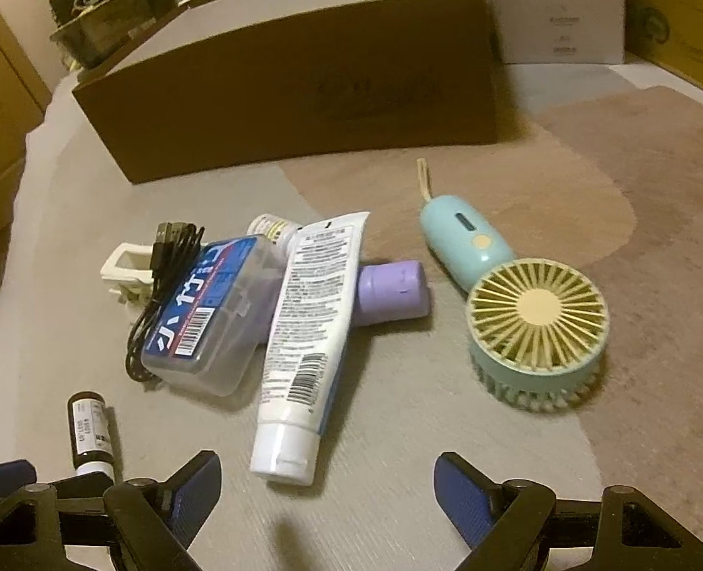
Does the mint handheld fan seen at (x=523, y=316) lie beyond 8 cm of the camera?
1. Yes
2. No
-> 1. Yes
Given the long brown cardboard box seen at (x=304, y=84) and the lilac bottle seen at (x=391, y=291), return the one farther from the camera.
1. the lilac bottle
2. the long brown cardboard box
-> 2. the long brown cardboard box
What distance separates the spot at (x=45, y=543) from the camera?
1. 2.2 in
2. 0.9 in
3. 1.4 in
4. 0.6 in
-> 1. 2.2 in
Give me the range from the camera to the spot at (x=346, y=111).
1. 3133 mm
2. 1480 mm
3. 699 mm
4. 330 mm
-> 4. 330 mm
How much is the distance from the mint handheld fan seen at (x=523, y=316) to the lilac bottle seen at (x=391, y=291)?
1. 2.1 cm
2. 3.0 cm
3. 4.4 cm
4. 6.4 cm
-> 4. 6.4 cm
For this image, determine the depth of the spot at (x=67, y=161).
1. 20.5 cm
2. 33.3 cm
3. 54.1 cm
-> 3. 54.1 cm
